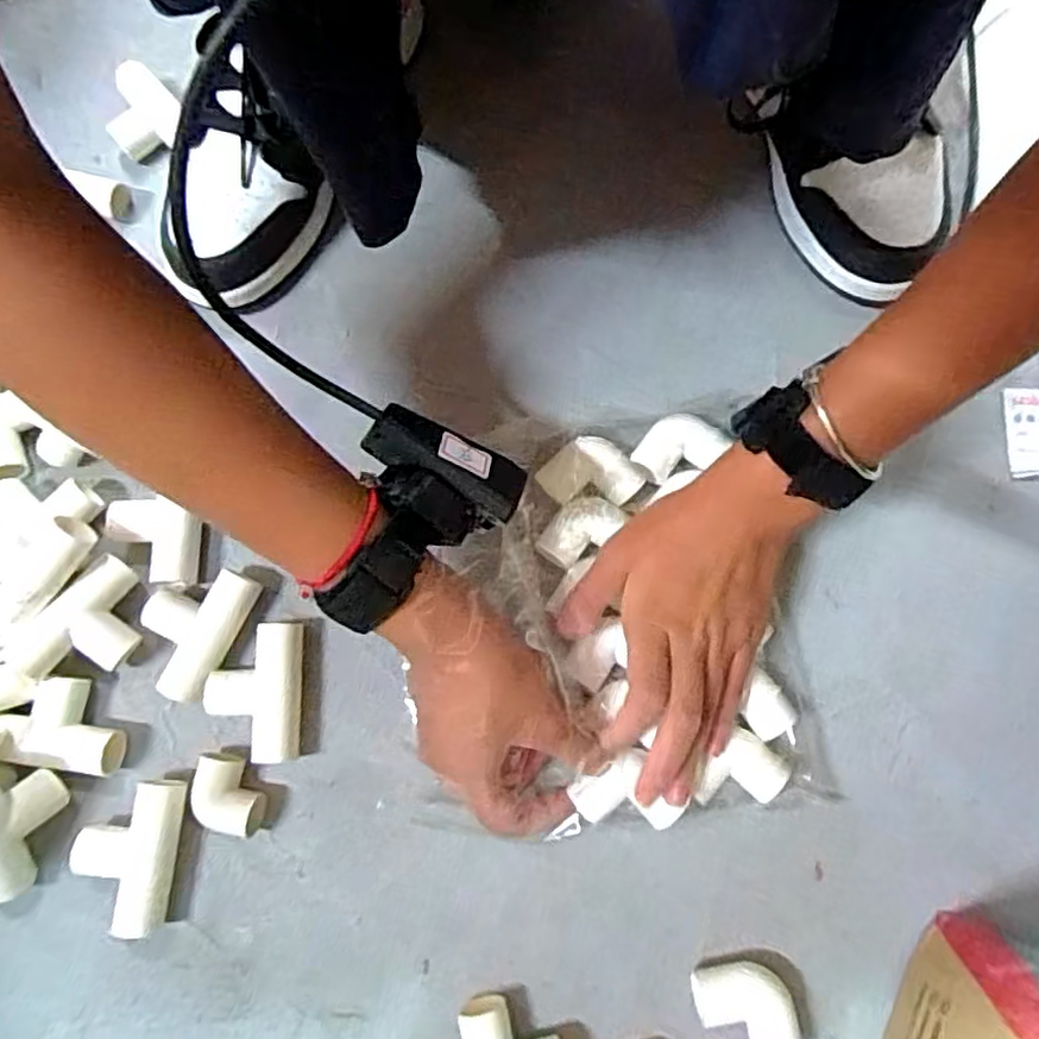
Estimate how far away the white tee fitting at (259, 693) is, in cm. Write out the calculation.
Opposite edges: (261, 623), (261, 765)
True span ≈ 7.6 cm
Apparent span = 765 - 623 = 142 px
Focal length ≈ 750 px
Distance = focal length × true span / apparent span = 750 × 7.6 / 142 = 40.1 cm
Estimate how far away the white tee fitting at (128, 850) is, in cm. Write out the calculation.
Opposite edges: (141, 782), (115, 939)
True span ≈ 8.2 cm
Apparent span = √((141 - 115)² + (939 - 782)²) = 159 px
Distance = focal length × true span / apparent span = 750 × 8.2 / 159 = 38.7 cm
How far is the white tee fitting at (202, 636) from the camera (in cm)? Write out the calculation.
Opposite edges: (227, 569), (157, 691)
True span ≈ 7.7 cm
Apparent span = √((227 - 157)² + (691 - 569)²) = 141 px
Distance = focal length × true span / apparent span = 750 × 7.7 / 141 = 41.0 cm
